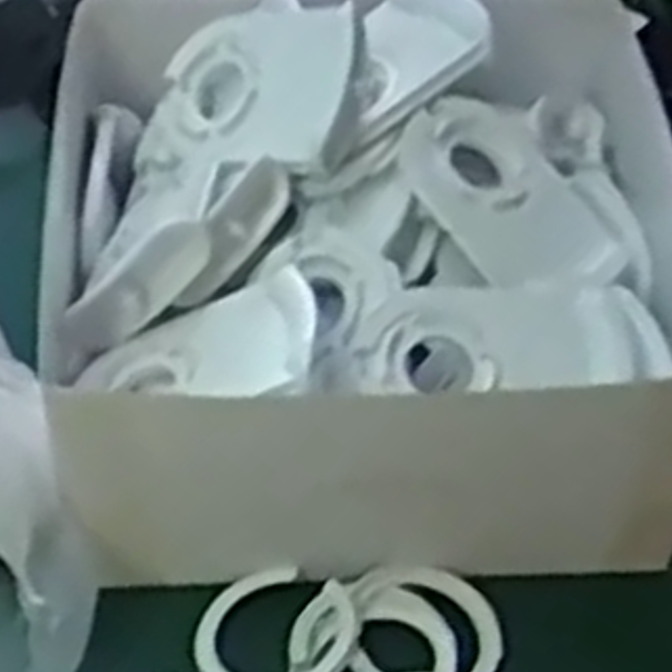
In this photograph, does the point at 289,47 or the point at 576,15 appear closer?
the point at 289,47

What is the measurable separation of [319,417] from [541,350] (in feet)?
0.278

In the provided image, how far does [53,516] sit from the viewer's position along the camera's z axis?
47.7 centimetres

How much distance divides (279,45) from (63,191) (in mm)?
97

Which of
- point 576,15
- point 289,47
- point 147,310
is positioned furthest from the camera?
point 576,15

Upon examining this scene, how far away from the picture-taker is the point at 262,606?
1.597 feet

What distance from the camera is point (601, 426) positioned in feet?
1.467

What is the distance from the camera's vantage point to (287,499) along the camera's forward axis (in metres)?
0.468

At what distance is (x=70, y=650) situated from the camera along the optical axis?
0.450 meters

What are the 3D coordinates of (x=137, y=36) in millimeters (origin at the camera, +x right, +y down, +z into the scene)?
(-74, -111, 582)

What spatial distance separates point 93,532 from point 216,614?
4.7cm

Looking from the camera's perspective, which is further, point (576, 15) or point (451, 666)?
point (576, 15)

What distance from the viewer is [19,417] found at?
1.567 ft

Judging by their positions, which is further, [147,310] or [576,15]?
[576,15]

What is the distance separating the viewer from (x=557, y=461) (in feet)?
1.503

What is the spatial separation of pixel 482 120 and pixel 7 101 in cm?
24.5

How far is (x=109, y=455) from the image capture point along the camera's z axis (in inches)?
17.58

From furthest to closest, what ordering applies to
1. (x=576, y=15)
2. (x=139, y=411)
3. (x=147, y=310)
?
1. (x=576, y=15)
2. (x=147, y=310)
3. (x=139, y=411)

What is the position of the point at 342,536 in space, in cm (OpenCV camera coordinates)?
(0.2, 6.4, 48.1)

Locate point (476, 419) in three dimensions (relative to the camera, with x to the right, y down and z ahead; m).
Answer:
(0.041, 0.024, 0.443)

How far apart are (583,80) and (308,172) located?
0.425 feet

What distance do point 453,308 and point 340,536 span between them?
80 mm

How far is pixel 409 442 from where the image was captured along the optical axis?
0.448 metres
